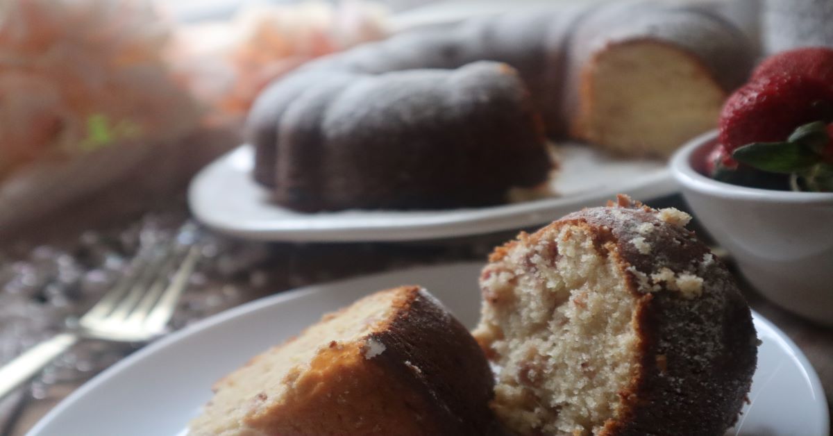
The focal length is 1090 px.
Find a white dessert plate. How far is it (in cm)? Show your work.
Position in the image: (275, 222)
Edges: (195, 215), (675, 188)
Size in pixels = √((675 - 195)² + (215 - 188)²) = 481 px
Physical size ≈ 20.9 cm
Distance from the camera = focal length · physical size / size in pixels = 1090 · 20.9 / 481 = 47.4 cm
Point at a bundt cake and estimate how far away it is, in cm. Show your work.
Position in the image: (400, 139)
Edges: (255, 141), (542, 134)
Size in pixels = √((542 - 255)² + (141 - 134)²) = 287 px
Physical size ≈ 13.2 cm
Distance from the camera = focal length · physical size / size in pixels = 1090 · 13.2 / 287 = 50.1 cm
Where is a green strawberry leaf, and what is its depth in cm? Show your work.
Position in the image: (776, 157)
Edges: (731, 154), (818, 159)
Size in pixels = √((818 - 731)² + (159 - 154)²) = 87 px
Physical size ≈ 2.7 cm
Distance from the camera = focal length · physical size / size in pixels = 1090 · 2.7 / 87 = 33.8 cm
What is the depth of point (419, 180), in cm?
49.2
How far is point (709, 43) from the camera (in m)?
0.549
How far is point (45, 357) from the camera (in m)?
0.399
